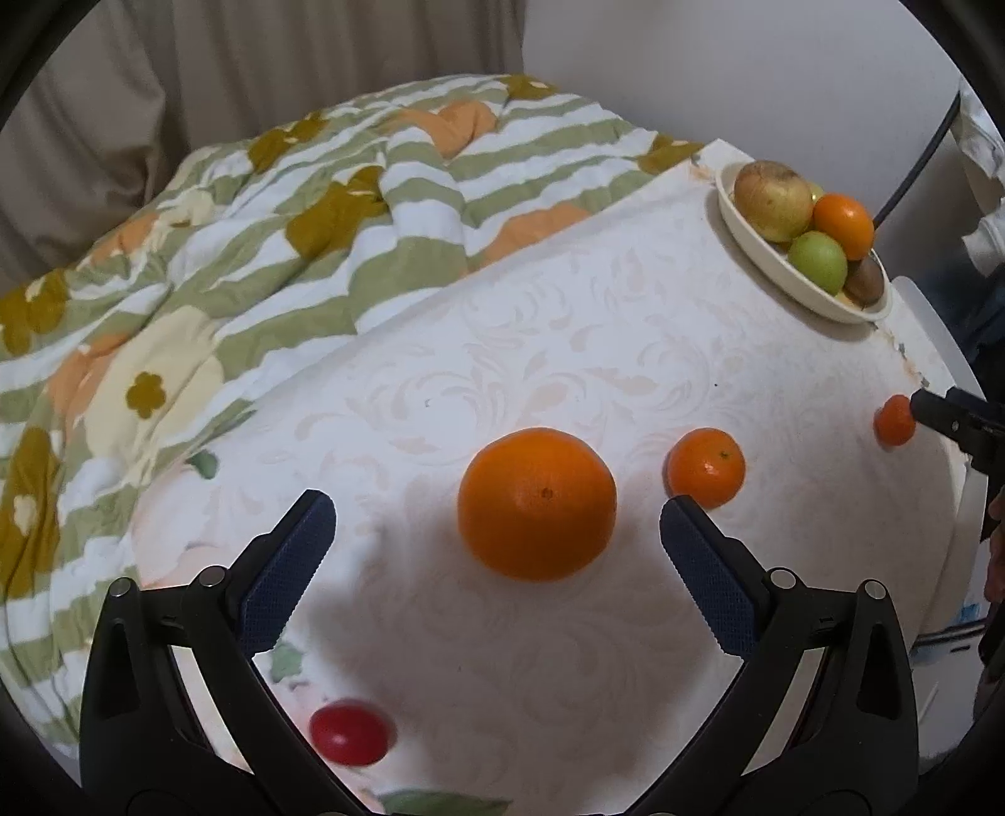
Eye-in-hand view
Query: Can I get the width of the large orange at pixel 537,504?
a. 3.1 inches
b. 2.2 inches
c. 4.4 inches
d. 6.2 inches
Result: b.
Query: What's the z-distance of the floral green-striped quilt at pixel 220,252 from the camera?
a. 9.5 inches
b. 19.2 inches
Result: b.
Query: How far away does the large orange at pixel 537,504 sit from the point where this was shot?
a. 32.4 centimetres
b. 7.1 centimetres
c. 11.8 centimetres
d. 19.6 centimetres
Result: c.
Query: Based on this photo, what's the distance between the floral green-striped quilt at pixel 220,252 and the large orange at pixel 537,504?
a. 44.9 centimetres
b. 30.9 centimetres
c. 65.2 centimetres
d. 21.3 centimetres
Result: c.
